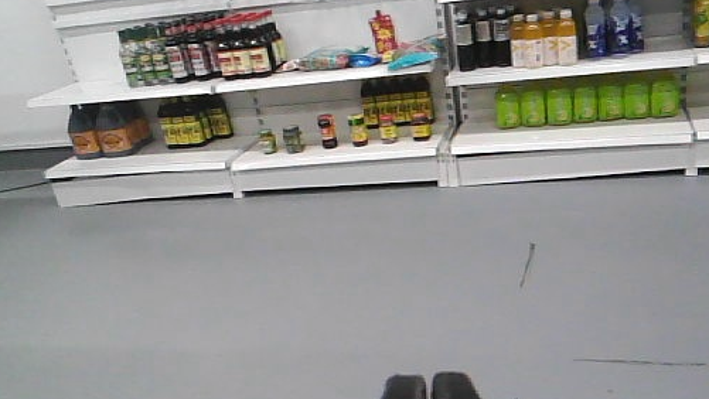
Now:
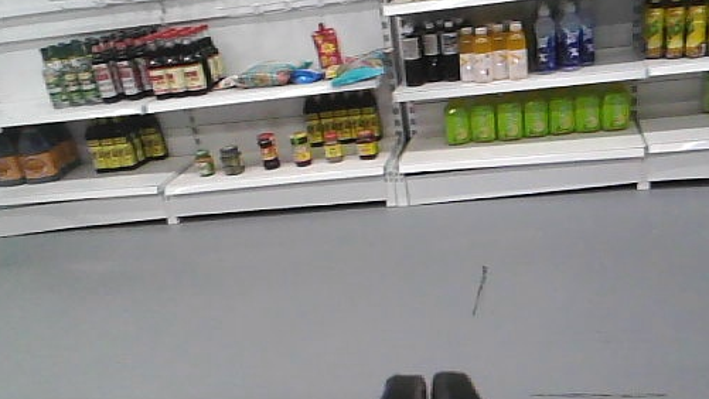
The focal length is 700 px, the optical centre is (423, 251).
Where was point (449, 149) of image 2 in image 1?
[499, 132]
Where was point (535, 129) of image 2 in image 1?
[584, 114]
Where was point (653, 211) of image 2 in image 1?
[700, 196]
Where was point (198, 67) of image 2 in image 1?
[263, 50]
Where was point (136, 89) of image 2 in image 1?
[205, 71]
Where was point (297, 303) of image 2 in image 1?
[353, 272]
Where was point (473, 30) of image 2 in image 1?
[524, 17]
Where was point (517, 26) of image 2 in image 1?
[567, 13]
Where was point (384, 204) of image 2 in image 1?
[436, 184]
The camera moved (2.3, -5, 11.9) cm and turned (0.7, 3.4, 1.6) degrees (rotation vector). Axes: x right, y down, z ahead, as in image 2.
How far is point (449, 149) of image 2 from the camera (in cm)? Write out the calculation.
In image 1: (499, 132)
Lens distortion: small
Without the rotation = (499, 132) rotated by (-0.7, -3.4, -1.6) degrees = (454, 140)
Disparity in y = 140 - 149 = -9 px, too small to triangulate
Estimated depth ≈ 271.1 cm
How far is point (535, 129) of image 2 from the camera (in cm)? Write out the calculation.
In image 1: (584, 114)
Lens distortion: small
Without the rotation = (584, 114) rotated by (-0.7, -3.4, -1.6) degrees = (537, 121)
Disparity in y = 121 - 129 = -8 px, too small to triangulate
Estimated depth ≈ 266.5 cm
